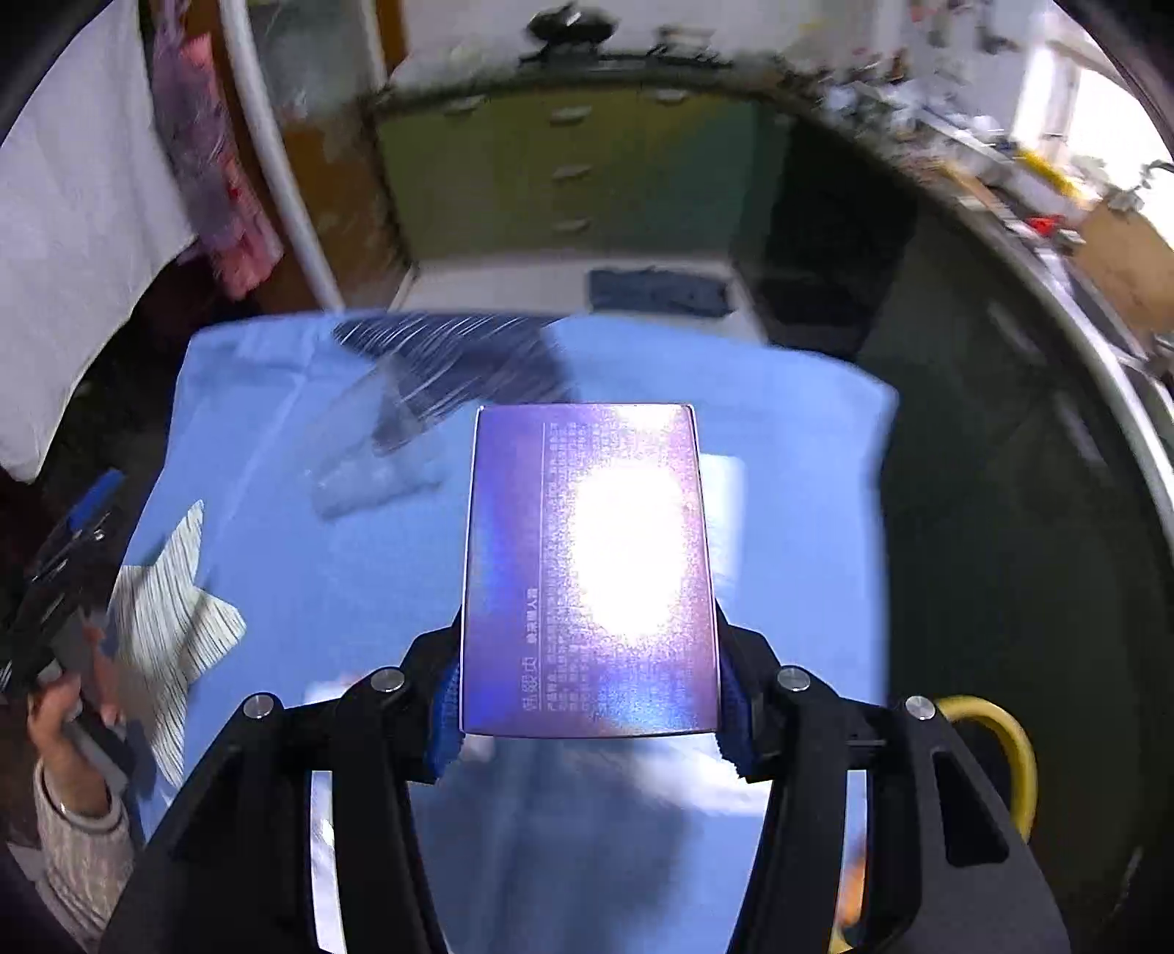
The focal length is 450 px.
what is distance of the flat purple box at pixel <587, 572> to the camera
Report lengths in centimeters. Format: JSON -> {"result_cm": 8.7}
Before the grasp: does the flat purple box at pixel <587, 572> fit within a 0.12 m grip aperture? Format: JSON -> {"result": true}
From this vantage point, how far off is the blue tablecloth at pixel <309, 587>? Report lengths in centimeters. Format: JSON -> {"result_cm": 23.3}
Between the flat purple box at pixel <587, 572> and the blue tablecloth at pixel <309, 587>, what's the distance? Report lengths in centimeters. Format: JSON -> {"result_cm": 22.5}
